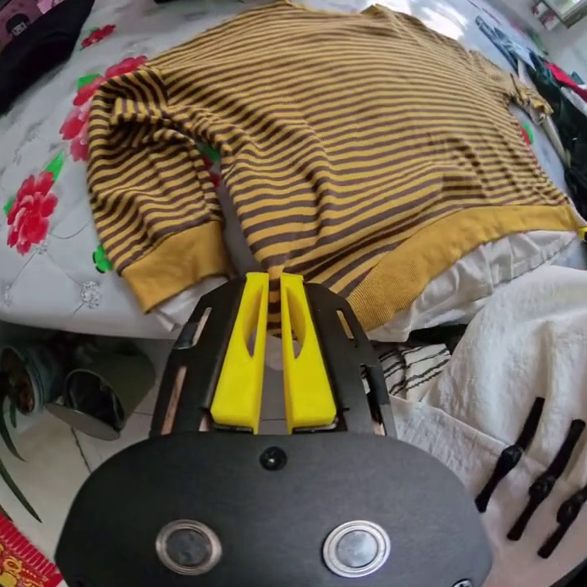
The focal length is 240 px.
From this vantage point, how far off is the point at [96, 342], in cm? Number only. 103.8
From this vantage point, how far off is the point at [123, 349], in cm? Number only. 113.3
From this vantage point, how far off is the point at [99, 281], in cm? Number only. 26.0
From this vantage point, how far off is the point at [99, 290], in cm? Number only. 26.1
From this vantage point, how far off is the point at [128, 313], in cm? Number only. 27.4
